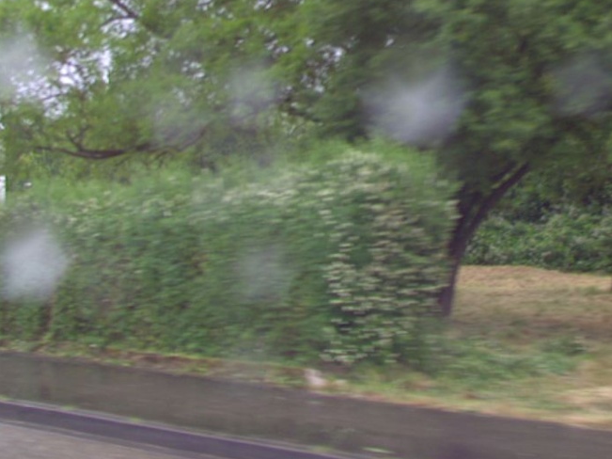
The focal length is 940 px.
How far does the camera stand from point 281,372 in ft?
34.4

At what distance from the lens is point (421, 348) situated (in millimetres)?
10791

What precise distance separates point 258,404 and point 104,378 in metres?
3.17

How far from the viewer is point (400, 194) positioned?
10447 millimetres

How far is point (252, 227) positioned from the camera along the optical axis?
1111 centimetres

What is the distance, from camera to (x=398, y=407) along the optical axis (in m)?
9.21

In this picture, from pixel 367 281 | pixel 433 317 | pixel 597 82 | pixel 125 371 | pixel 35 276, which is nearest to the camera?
pixel 367 281

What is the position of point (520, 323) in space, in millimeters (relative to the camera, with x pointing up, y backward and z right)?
(-1690, -17494, 3934)

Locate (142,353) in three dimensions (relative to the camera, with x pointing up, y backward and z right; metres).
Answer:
(-1.62, -12.46, -2.20)

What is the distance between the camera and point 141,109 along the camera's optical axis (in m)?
19.3

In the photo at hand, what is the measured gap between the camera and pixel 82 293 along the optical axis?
13.4 metres

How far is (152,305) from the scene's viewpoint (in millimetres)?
12459

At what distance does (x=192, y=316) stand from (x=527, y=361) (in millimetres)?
4542

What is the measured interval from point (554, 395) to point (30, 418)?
25.8ft

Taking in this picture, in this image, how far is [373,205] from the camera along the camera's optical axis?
33.5 feet

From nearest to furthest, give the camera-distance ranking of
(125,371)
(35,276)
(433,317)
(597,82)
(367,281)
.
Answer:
(367,281) → (433,317) → (125,371) → (35,276) → (597,82)

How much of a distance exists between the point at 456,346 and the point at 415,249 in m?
2.03

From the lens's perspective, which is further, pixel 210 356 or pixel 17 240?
pixel 17 240

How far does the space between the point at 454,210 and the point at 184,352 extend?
390cm

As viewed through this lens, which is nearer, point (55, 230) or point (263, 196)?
point (263, 196)

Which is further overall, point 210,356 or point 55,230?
point 55,230

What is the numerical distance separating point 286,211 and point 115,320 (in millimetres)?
3560

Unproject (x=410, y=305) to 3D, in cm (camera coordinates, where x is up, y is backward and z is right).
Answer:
(-83, -1056, 116)
